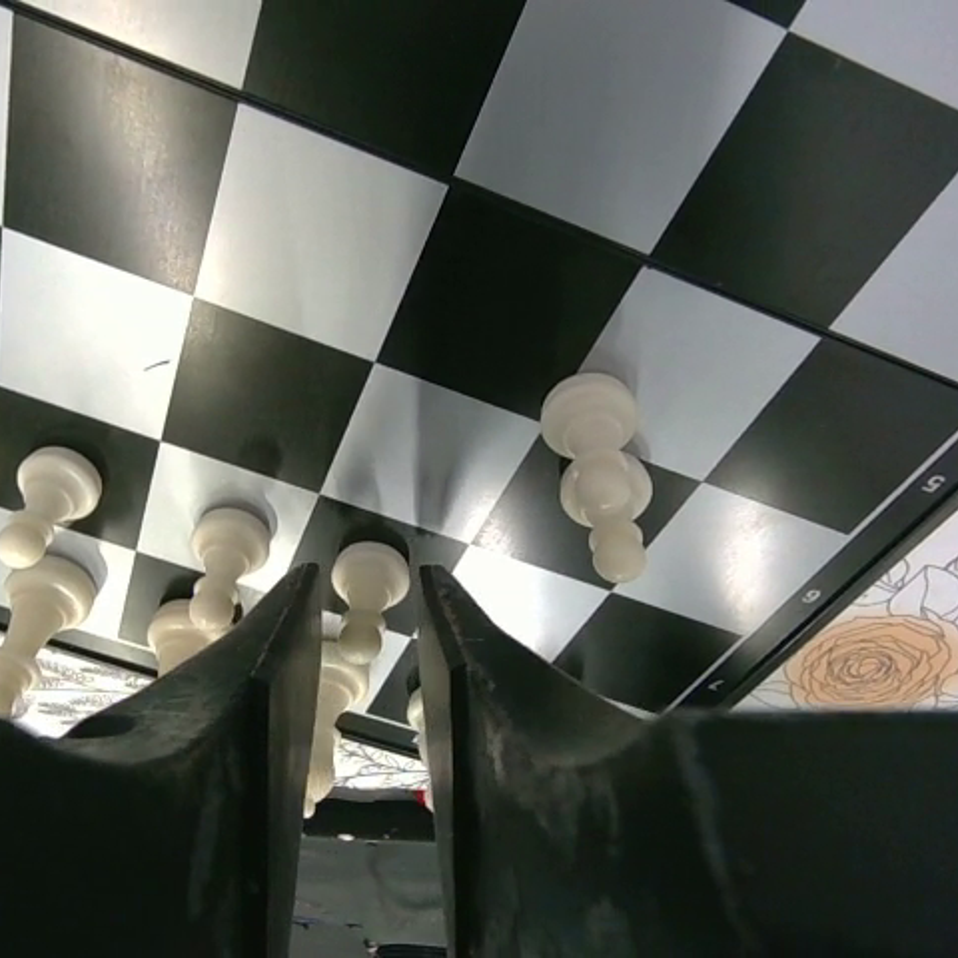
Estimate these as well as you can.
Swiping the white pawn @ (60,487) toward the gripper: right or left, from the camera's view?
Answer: right
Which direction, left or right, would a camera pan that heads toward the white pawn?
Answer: left
